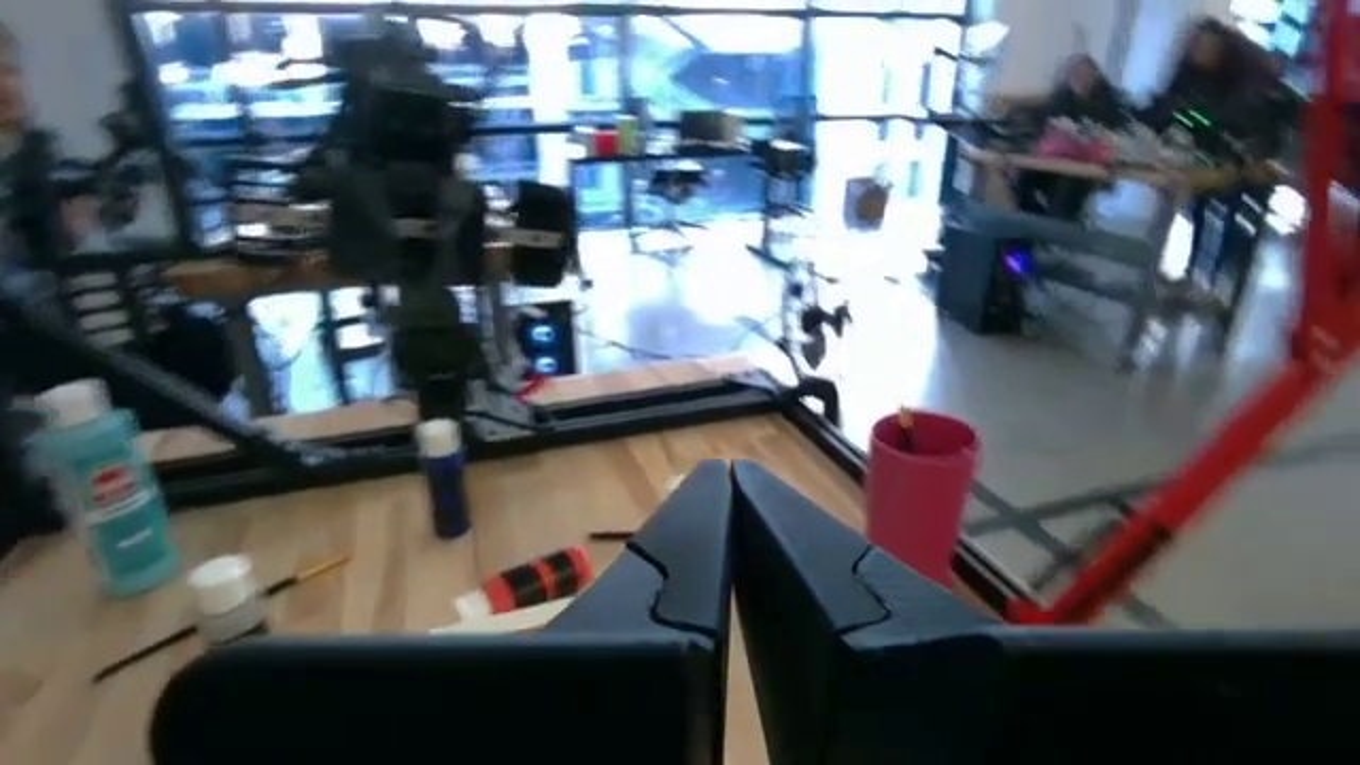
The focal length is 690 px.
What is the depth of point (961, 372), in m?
3.083
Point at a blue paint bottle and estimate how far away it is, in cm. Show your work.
Position in the image: (436, 432)
Edge pixels: (434, 419), (458, 535)
Size in pixels = √((458 - 434)² + (535 - 419)²) = 118 px
Actual size ≈ 10.2 cm
Distance = focal length × actual size / size in pixels = 690 × 10.2 / 118 = 59.6 cm
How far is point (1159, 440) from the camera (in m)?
2.453
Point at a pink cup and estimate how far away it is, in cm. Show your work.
Position in the image: (919, 481)
Edge pixels: (865, 483), (962, 504)
Size in pixels = √((962 - 865)² + (504 - 483)²) = 99 px
Actual size ≈ 6.4 cm
Distance = focal length × actual size / size in pixels = 690 × 6.4 / 99 = 44.6 cm
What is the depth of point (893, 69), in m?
4.573
